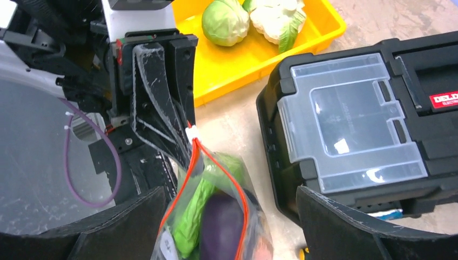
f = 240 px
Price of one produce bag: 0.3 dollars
how far r the fingers from the black toolbox at (x=351, y=135)
0.156 metres.

How far must I push the gripper forward so the fingertips line up with the red label at (x=444, y=100)?
0.115 metres.

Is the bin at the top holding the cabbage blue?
No, that bin is yellow.

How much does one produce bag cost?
One produce bag costs 0.3 dollars.

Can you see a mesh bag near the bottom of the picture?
Yes, I can.

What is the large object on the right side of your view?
It is a black toolbox with a clear grey lid panel.

